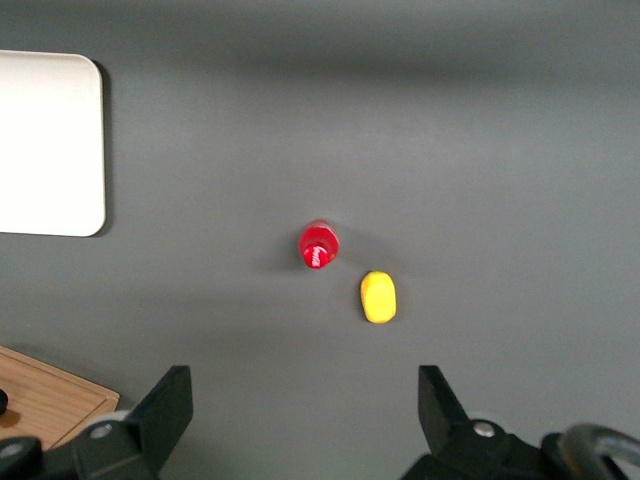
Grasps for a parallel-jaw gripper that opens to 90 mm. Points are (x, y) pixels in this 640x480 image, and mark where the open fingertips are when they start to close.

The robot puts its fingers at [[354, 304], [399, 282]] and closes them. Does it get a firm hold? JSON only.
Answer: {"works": true}

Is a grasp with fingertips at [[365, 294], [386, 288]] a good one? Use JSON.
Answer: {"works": false, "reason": "too_narrow"}

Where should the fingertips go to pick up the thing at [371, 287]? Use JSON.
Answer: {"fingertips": [[354, 297], [399, 292]]}

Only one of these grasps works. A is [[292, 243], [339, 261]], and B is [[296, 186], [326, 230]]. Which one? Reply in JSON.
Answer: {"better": "A", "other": "misses"}

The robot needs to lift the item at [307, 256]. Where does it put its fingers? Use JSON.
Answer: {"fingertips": [[303, 228], [333, 271]]}

